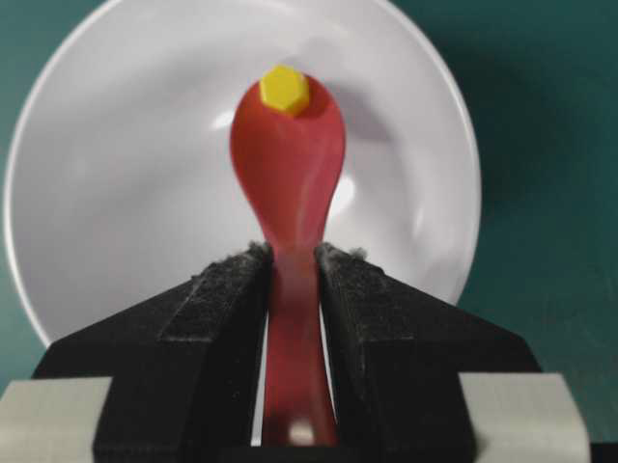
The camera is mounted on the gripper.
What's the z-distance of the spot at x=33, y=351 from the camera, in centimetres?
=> 27.4 cm
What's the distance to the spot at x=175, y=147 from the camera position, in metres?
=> 0.242 m
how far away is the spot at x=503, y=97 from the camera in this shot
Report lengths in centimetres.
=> 24.0 cm
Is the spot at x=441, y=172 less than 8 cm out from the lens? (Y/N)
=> N
